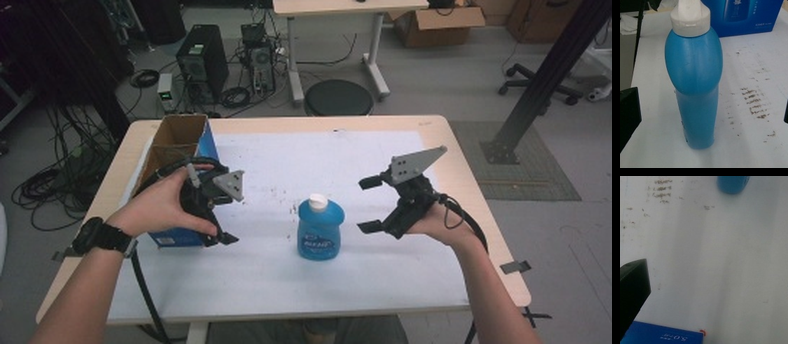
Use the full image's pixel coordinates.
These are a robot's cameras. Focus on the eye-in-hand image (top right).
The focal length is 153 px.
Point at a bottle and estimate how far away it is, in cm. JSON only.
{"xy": [695, 80], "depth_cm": 12.2}
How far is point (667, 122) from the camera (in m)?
0.267
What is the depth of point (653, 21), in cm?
52.3
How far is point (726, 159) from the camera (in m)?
0.221
